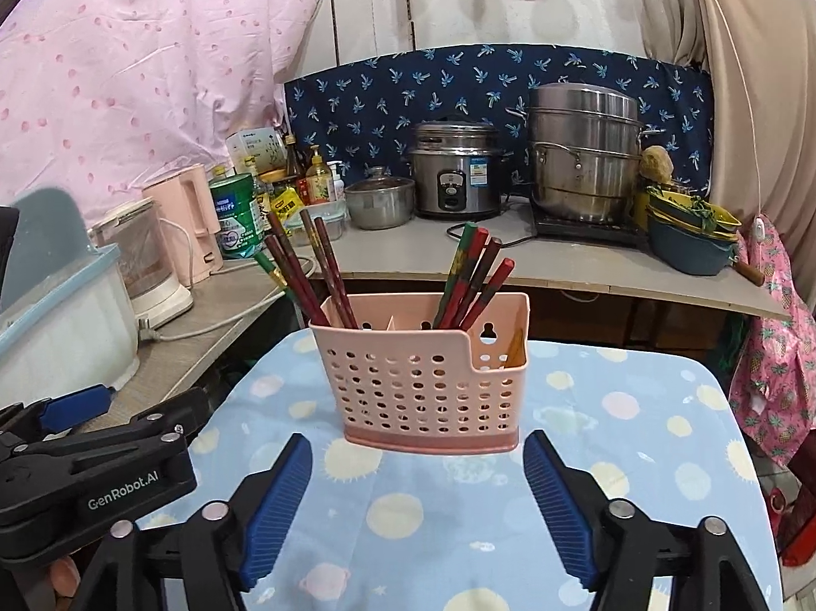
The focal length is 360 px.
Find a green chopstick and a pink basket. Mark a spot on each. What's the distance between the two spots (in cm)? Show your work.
Green chopstick: at (468, 234), depth ≈ 22.2 cm
Pink basket: at (410, 389), depth ≈ 30.5 cm
Gap across the image ≈ 11.6 cm
Depth gap = 30.5 - 22.2 = 8.3 cm
Straight-line distance = √(gap across the image² + depth gap²) = √(11.6² + 8.3²) = 14.3 cm
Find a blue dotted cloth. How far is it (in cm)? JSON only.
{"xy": [420, 583], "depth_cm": 23.6}
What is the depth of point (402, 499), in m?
0.305
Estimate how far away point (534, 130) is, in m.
0.669
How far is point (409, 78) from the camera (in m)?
0.871
